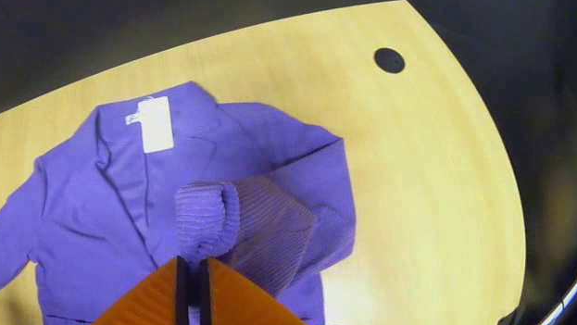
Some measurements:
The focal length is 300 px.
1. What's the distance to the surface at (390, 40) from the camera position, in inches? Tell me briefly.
From the lens, the surface at (390, 40) is about 18.6 in away.
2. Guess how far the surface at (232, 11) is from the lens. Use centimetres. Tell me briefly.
The surface at (232, 11) is at a depth of 39.2 cm.
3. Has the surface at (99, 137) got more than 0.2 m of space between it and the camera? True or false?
true
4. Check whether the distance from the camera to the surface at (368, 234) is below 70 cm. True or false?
true
